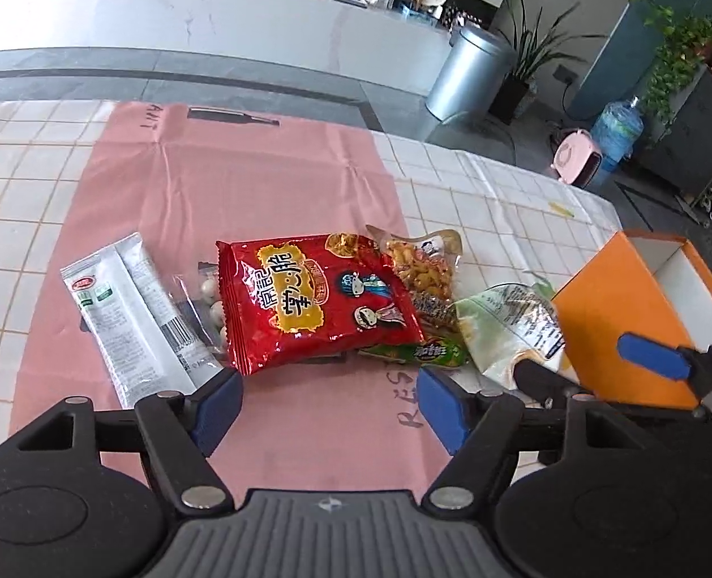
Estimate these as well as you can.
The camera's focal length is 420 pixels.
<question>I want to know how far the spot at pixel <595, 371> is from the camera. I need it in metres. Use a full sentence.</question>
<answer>The camera sees the spot at pixel <595, 371> at a depth of 0.334 m.</answer>
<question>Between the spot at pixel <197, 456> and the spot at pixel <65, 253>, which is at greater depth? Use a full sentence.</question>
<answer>In terms of distance to the camera, between the spot at pixel <197, 456> and the spot at pixel <65, 253> the larger belongs to the spot at pixel <65, 253>.</answer>
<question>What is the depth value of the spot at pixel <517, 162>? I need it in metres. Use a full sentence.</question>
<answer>Relative to the camera, the spot at pixel <517, 162> sits at a depth of 1.619 m.</answer>
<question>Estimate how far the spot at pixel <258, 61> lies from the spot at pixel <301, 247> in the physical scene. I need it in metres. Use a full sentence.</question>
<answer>The distance from the spot at pixel <301, 247> to the spot at pixel <258, 61> is 1.449 m.</answer>
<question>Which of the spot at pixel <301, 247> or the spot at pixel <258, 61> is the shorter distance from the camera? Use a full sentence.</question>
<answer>Of the spot at pixel <301, 247> and the spot at pixel <258, 61>, the one in front from the camera's view is the spot at pixel <301, 247>.</answer>
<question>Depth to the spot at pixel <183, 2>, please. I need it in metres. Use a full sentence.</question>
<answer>The range from the camera to the spot at pixel <183, 2> is 1.135 m.</answer>
